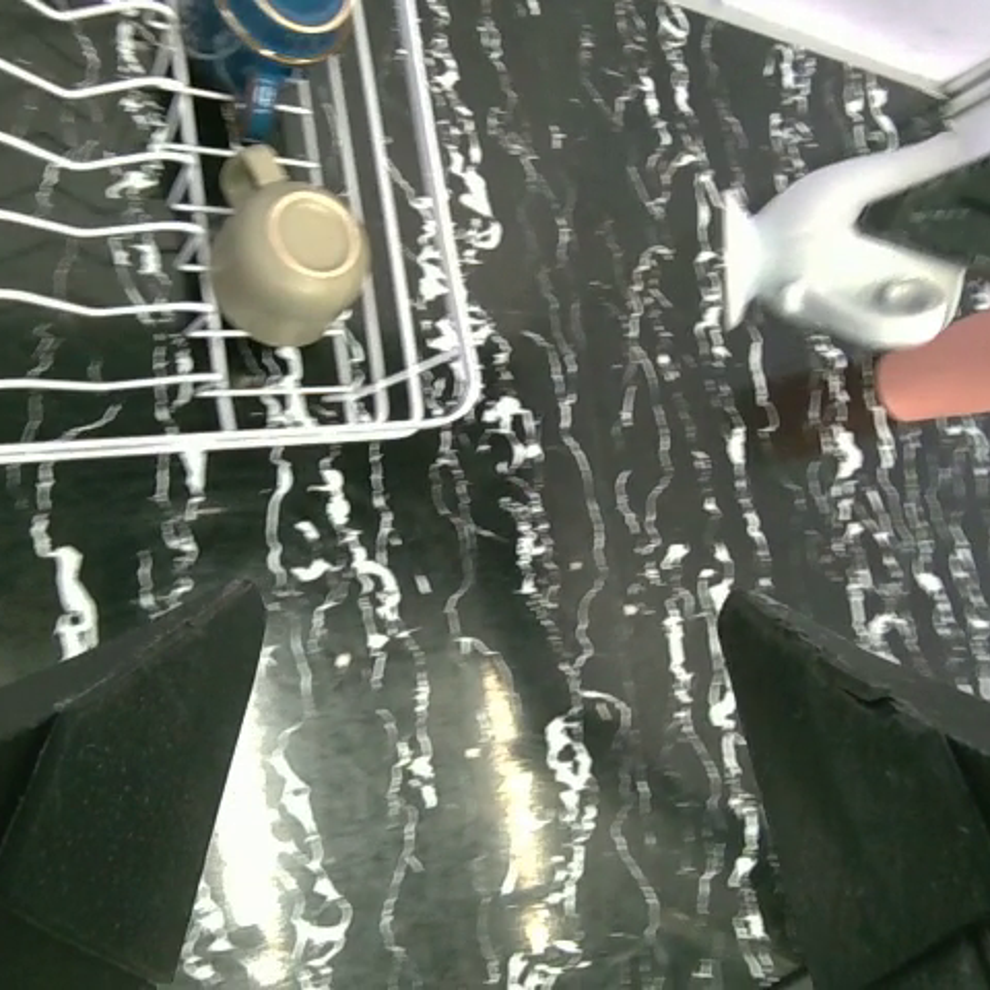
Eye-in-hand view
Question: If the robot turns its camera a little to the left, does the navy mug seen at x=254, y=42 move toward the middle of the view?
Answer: Yes

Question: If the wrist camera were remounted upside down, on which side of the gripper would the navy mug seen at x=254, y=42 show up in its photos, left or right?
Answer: Right

